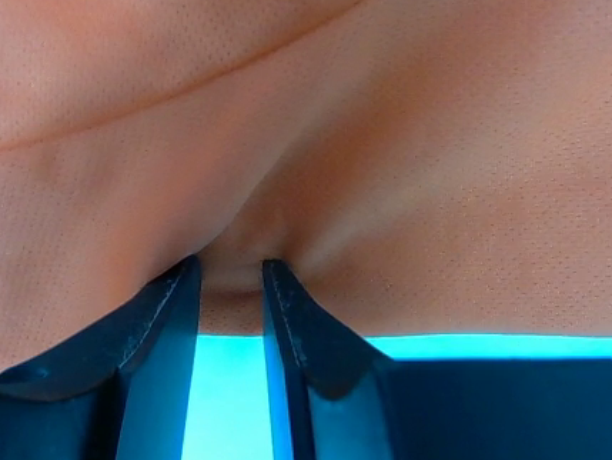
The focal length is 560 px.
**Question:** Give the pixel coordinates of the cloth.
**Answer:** (x=371, y=69)

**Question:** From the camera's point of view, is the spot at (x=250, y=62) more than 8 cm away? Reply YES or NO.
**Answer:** YES

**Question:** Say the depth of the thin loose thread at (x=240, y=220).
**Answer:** not in this picture

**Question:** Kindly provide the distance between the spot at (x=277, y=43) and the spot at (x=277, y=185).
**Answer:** about 3.4 cm

